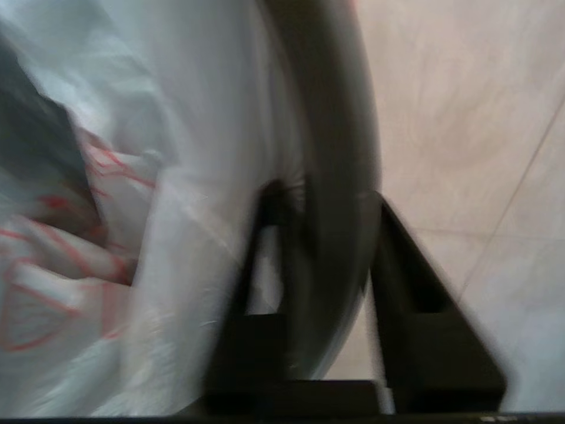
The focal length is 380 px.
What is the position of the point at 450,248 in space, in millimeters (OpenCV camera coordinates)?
(215, 46, 474)

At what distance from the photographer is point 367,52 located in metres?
0.338

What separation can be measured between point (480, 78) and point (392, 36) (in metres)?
0.104

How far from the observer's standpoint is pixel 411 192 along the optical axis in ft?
1.391

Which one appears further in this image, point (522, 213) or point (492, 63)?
point (522, 213)

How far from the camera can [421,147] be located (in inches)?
15.59

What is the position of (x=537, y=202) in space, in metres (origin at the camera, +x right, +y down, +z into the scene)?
(0.316, -0.012, 0.452)

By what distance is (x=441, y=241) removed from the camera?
466 mm

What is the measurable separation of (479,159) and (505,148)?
30 millimetres

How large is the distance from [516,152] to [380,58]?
0.656ft

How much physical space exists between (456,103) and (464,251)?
0.202m

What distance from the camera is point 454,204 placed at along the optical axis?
44.0 centimetres

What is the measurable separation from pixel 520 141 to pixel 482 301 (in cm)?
24.6

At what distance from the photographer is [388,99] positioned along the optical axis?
36.5cm

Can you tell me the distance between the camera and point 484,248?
0.481 m

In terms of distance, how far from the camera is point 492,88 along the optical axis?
370 millimetres

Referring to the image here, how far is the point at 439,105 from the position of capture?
37.4 centimetres

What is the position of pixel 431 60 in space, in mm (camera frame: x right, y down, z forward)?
(141, -142, 349)

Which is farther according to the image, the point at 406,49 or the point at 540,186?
the point at 540,186

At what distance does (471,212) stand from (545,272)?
0.181 metres
